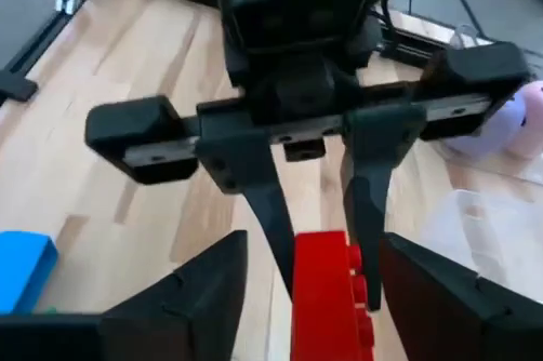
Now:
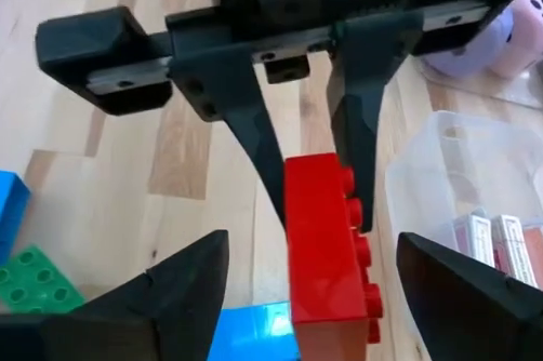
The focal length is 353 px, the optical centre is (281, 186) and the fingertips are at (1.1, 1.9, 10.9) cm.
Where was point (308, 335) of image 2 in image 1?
out of view
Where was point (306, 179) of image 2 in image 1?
[314, 255]
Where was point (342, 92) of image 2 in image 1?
[351, 173]
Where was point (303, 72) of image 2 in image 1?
[319, 153]
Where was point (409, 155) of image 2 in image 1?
[430, 231]
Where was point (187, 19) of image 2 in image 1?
[214, 107]
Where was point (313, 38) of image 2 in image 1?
[327, 124]
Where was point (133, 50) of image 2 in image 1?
[167, 130]
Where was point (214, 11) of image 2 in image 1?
[238, 101]
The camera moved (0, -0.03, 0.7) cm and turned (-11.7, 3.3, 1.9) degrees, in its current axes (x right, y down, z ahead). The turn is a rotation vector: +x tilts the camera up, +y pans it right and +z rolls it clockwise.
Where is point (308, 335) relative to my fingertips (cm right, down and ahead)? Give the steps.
Match in image 1: out of view, so can't triangulate
Estimated depth ≈ 9.3 cm
Right of the camera = (x − centre x) × depth / focal length = (308 − 281) × 9.3 / 353 = 0.7 cm
Down from the camera = (y − centre y) × depth / focal length = (335 − 186) × 9.3 / 353 = 3.9 cm
Offset = (right, down, depth) − fingertips = (0.7, 3.9, 9.3) − (1.1, 1.9, 10.9) = (-0.4, 2.0, -1.6) cm
Between the fingers? maybe
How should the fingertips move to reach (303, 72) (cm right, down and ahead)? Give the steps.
Match in image 1: (319, 153)
Lens distortion: small
With the camera's turn undone = (319, 153) rotated by (11.7, -3.3, -1.9) degrees = (297, 77)
Parallax in x = 297 − 303 = -6 px, too small to triangulate
Estimated depth ≈ 16.8 cm
Right of the camera = (x − centre x) × depth / focal length = (303 − 281) × 16.8 / 353 = 1.0 cm
Down from the camera = (y − centre y) × depth / focal length = (72 − 186) × 16.8 / 353 = -5.4 cm
Offset = (right, down, depth) − fingertips = (1.0, -5.4, 16.8) − (1.1, 1.9, 10.9) = (-0.1, -7.3, 5.9) cm
Between the fingers? no
